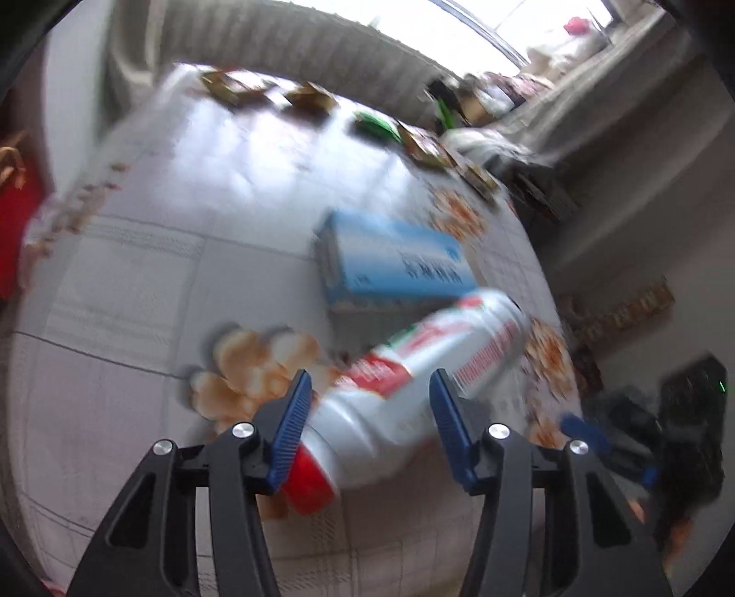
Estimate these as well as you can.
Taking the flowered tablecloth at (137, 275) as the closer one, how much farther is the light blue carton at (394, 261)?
approx. 6.5 centimetres
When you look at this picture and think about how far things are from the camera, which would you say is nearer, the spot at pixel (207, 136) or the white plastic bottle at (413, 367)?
the white plastic bottle at (413, 367)
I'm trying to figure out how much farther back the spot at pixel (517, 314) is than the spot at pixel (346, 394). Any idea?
approx. 6.6 centimetres
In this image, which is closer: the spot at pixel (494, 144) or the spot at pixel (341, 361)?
the spot at pixel (341, 361)
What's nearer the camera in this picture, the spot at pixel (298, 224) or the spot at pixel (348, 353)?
the spot at pixel (348, 353)
